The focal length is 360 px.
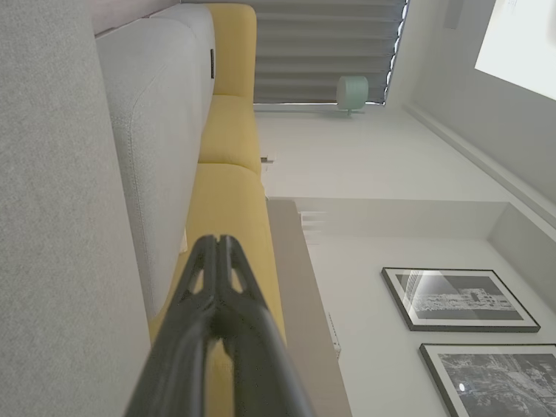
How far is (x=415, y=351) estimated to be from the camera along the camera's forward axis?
1667mm

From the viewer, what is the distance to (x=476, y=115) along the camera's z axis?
10.242 ft

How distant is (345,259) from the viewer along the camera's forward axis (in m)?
2.16

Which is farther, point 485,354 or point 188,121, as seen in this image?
point 485,354

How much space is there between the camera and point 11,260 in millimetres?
175

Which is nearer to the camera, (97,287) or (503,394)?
(97,287)

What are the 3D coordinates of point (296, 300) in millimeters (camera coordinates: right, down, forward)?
(70, 372, 1479)

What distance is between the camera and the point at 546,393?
1.57 metres

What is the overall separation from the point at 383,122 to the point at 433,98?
1.835 ft

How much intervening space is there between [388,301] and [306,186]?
0.82 metres

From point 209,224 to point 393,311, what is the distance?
1.08m

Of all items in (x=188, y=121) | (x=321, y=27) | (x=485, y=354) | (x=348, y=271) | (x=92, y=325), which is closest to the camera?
(x=92, y=325)

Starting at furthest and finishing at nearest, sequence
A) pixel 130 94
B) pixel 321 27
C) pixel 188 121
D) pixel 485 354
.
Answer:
pixel 321 27
pixel 485 354
pixel 188 121
pixel 130 94

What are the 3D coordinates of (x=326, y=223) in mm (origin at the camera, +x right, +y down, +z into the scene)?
(290, 91, 2300)

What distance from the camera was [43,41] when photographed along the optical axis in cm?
21.2

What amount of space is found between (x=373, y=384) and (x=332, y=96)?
306.7cm

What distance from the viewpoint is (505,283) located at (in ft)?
7.08

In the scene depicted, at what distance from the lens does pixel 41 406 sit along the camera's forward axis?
0.21m

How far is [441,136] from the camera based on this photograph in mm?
3333

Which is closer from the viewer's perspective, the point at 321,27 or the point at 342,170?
the point at 342,170

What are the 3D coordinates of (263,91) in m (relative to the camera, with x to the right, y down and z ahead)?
(-0.161, -1.216, 3.797)

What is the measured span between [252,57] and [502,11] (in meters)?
1.75

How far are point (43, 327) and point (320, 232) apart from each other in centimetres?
215.9
